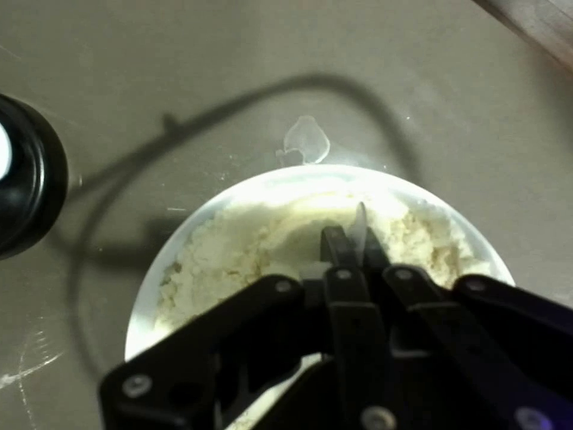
How far does the point at (x=98, y=79) lie from the point of view of this shot? Give it in centimeters. -> 24.9 centimeters from the camera.
How far away does the point at (x=421, y=202) sit from the point where this was shot? Give it in centimeters. -> 18.0 centimeters or so.
Give me the range from the camera to the point at (x=112, y=197). Give it in centimeters. -> It's 24.9 centimeters away.
Camera-to-point at (x=460, y=49) range? Give it in centimeters. -> Roughly 24.6 centimeters.
